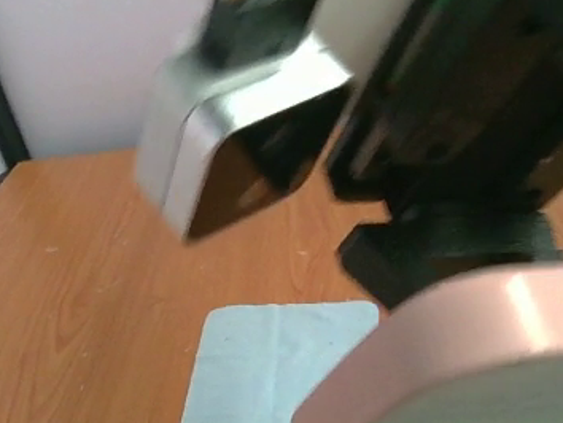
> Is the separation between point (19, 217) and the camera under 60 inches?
yep
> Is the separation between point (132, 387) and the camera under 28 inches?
yep
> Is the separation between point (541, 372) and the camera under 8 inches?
yep
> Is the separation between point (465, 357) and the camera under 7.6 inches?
yep
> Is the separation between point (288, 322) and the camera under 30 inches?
yep
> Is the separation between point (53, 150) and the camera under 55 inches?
yep
